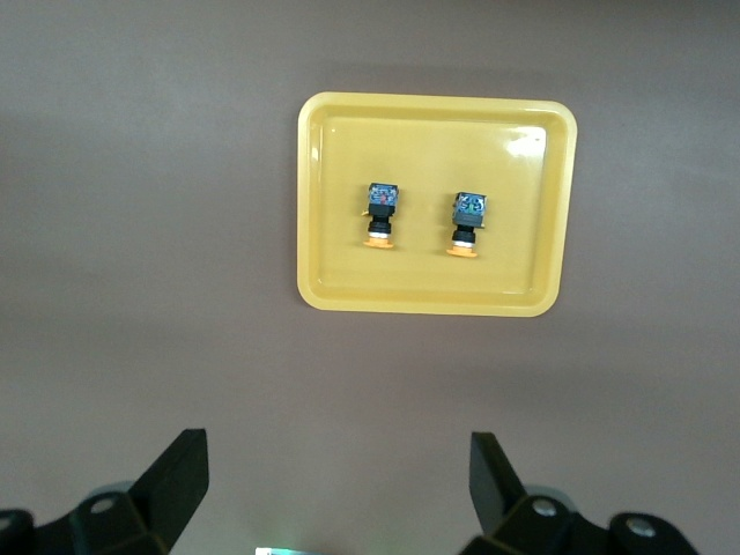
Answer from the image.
Query: depth of the surface at (427, 165)
[centimetres]
Result: Roughly 56.6 centimeters
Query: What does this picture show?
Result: Two small objects with blue, black, white and orange parts sit in a yellow tray on a grey surface, with two black gripper fingers at the bottom of the view.
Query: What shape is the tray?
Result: Rectangle with rounded corners
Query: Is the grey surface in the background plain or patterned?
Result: Plain
Query: Does the camera see the surface at (183, 401) from a shorter distance than the surface at (426, 26)?
Result: No
Query: From the camera, how far is the yellow tray at (337, 208)? [centimetres]
Result: Roughly 57.6 centimeters
Query: In this photo, does the surface at (6, 398) lie less than 100 centimeters from the point the shot was taken from?
Result: Yes
